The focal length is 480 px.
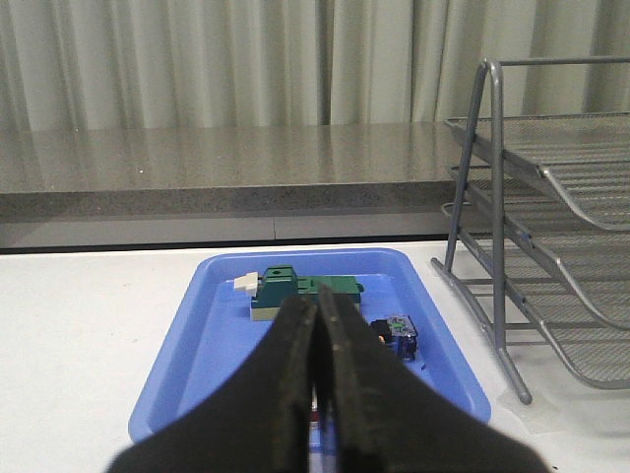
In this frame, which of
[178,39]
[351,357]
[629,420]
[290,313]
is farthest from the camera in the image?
[178,39]

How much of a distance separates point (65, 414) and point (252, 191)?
1.248ft

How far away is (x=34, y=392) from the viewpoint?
0.432m

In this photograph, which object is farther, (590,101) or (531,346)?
(590,101)

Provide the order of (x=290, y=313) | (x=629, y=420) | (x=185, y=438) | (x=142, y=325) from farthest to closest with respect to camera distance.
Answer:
1. (x=142, y=325)
2. (x=629, y=420)
3. (x=290, y=313)
4. (x=185, y=438)

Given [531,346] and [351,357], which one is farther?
[531,346]

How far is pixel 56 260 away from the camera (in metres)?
0.700

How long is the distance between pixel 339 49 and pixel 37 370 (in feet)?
3.155

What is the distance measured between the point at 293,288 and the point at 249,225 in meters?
0.229

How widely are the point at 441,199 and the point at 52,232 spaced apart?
0.577m

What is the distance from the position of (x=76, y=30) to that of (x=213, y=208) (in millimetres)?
715

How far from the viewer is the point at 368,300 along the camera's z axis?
56.9 cm

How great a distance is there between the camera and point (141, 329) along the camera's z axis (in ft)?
1.719

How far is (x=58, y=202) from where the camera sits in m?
0.700

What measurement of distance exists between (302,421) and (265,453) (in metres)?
0.020

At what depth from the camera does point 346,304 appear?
0.353ft

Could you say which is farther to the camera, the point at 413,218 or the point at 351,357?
the point at 413,218

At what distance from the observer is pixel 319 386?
10.0 cm

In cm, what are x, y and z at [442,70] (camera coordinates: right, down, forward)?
(31.7, -36.0, 121.3)

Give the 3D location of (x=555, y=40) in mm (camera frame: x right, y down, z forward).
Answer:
(604, -437, 1226)

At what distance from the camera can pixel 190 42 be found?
1.173m

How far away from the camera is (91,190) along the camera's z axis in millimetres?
701

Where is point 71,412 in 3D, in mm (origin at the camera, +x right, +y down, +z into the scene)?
(-205, 166, 408)
